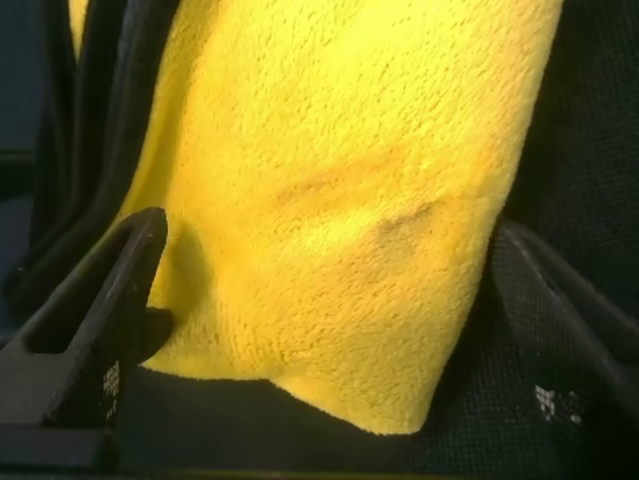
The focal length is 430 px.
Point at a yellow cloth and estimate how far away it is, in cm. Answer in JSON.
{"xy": [345, 106], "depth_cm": 11.8}
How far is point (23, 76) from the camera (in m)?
0.231
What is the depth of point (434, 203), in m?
0.111
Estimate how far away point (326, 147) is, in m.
0.120
